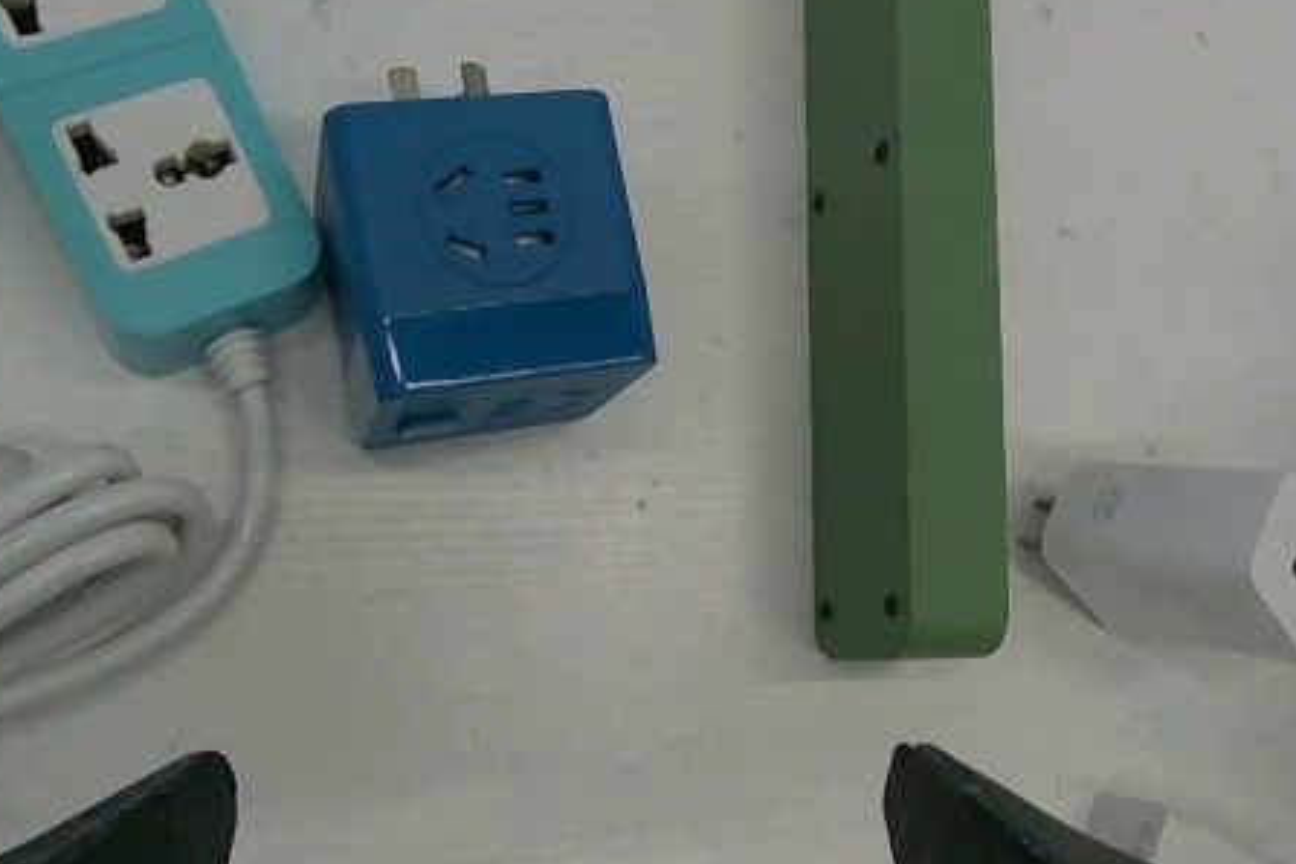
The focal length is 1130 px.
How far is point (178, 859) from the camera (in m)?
0.126
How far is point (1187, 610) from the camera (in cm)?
28.7
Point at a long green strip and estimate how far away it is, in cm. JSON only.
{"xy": [903, 247], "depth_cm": 26.6}
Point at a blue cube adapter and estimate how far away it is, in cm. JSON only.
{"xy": [491, 259], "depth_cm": 22.2}
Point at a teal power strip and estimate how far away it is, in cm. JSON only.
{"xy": [117, 117], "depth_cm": 23.0}
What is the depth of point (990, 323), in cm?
27.2
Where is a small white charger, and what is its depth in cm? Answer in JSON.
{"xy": [1184, 558], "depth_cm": 27.0}
